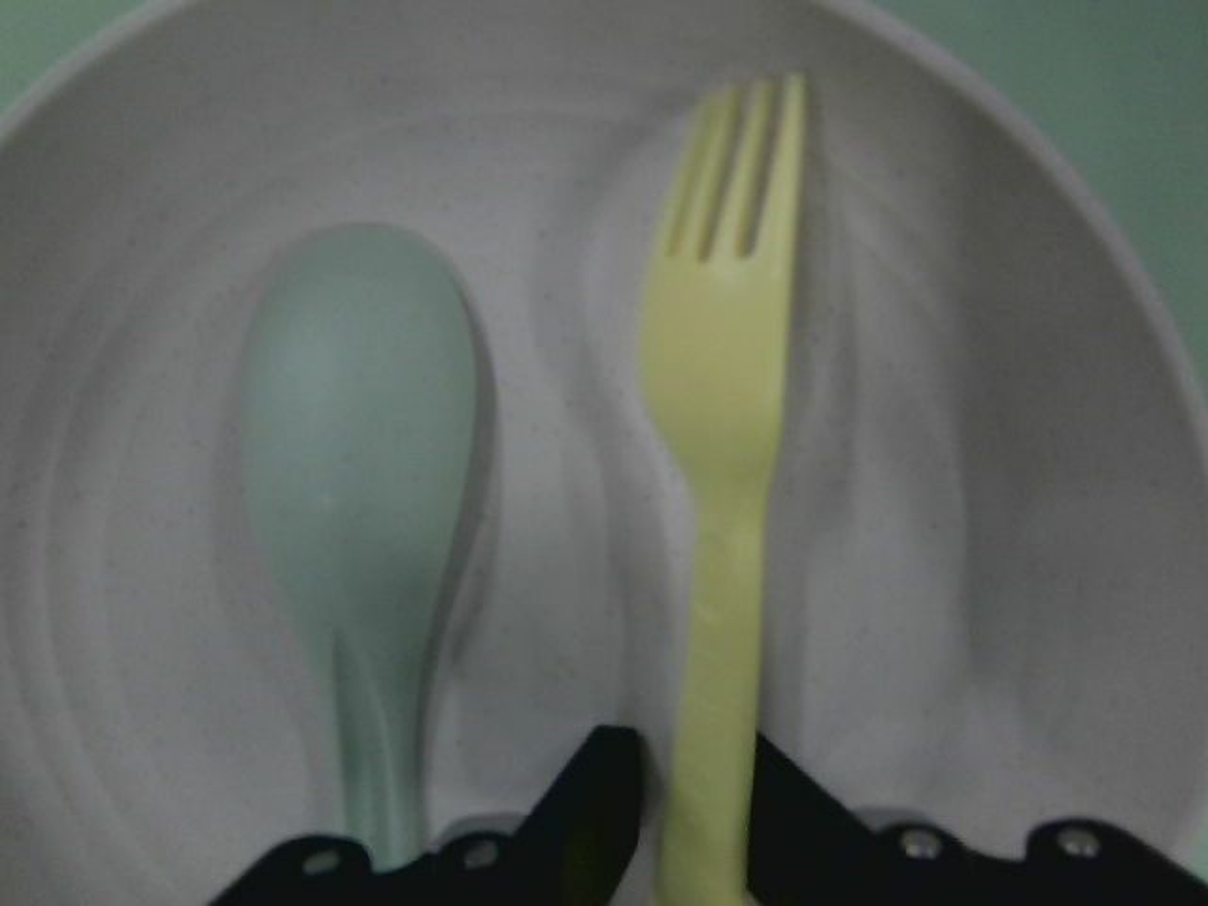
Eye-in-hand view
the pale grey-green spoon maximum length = 8.5 cm
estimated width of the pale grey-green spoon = 2.8 cm
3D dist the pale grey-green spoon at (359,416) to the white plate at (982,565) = 9.9 cm
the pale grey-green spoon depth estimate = 12.5 cm
